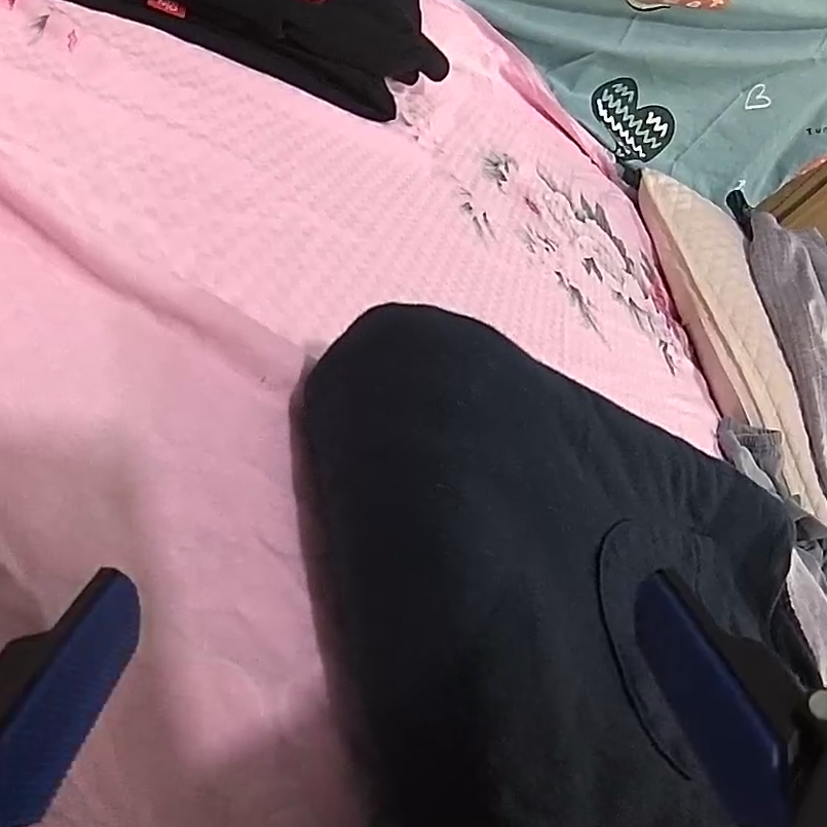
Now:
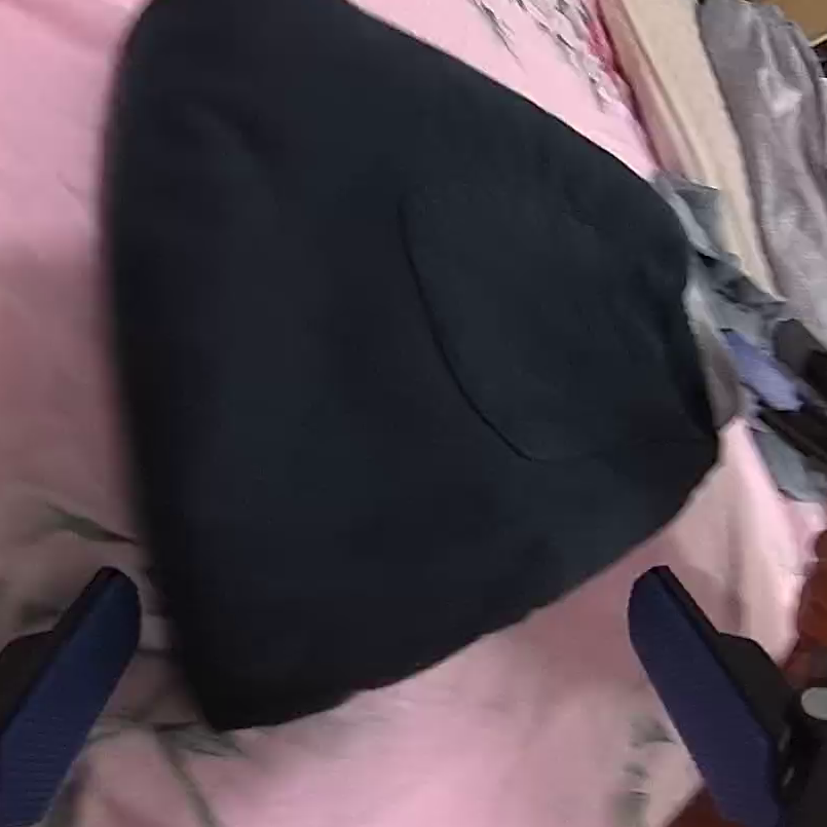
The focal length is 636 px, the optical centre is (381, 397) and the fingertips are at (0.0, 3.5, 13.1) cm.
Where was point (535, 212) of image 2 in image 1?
[675, 537]
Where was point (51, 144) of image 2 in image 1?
[246, 495]
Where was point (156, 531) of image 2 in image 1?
out of view
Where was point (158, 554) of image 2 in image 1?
out of view
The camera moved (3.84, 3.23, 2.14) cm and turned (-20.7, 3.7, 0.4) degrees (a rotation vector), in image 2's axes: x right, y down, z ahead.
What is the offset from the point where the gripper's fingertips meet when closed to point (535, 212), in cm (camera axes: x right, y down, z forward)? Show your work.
Match in image 1: (675, 537)
Lens distortion: too large to triangulate
Estimated depth ≈ 18.1 cm
Right of the camera ≈ 4.6 cm
Down from the camera ≈ -5.6 cm
From the fingertips = (right, down, depth) − fingertips = (4.6, -5.6, 18.1) − (0.0, 3.5, 13.1) = (4.6, -9.1, 5.0) cm
Is that point where the fingertips would close? no
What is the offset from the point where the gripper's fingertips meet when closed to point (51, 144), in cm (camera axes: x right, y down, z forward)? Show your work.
Match in image 1: (246, 495)
Lens distortion: too large to triangulate
Estimated depth ≈ 13.7 cm
Right of the camera ≈ -8.4 cm
Down from the camera ≈ -6.5 cm
From the fingertips = (right, down, depth) − fingertips = (-8.4, -6.5, 13.7) − (0.0, 3.5, 13.1) = (-8.4, -10.0, 0.6) cm
Is that point where the fingertips would close? no
